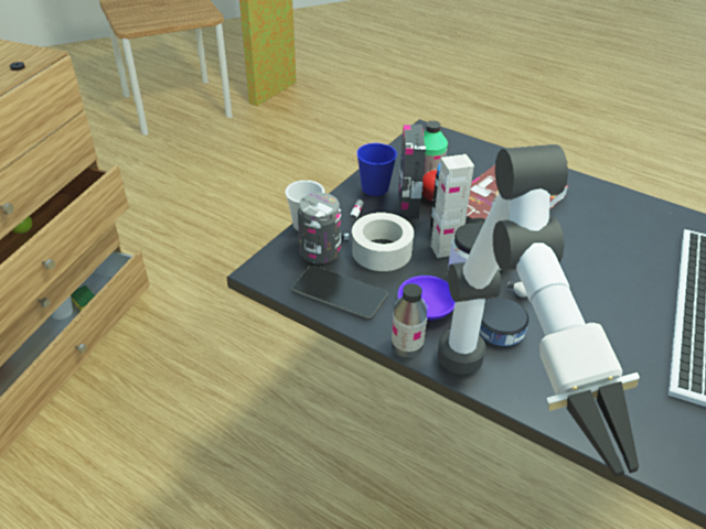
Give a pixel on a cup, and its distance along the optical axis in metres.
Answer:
(376,173), 1.377 metres

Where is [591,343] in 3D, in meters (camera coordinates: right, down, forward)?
(0.230, 0.076, 0.654)

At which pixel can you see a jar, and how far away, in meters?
(319,228), 1.196 meters

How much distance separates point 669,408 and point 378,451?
920mm

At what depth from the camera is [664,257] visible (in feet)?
4.219

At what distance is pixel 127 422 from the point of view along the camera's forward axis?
1856 millimetres

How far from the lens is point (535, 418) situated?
1.002 meters

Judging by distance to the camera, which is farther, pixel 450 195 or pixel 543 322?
pixel 450 195

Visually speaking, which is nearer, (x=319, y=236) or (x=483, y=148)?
(x=319, y=236)

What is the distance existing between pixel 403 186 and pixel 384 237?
104 millimetres

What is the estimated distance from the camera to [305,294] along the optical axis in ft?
3.887

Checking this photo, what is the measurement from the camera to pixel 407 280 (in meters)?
1.186

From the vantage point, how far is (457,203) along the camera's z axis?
3.936ft

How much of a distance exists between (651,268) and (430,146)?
1.591 ft

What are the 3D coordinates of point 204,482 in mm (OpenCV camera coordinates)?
(-373, 548, 1723)

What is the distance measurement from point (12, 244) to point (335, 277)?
115.2 cm

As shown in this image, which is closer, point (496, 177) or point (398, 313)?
point (496, 177)

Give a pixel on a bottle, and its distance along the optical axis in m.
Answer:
(409, 322), 1.036 m

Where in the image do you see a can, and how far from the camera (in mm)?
(503, 322), 1102 mm

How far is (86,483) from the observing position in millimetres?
1718

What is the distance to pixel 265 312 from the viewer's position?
2.180 m
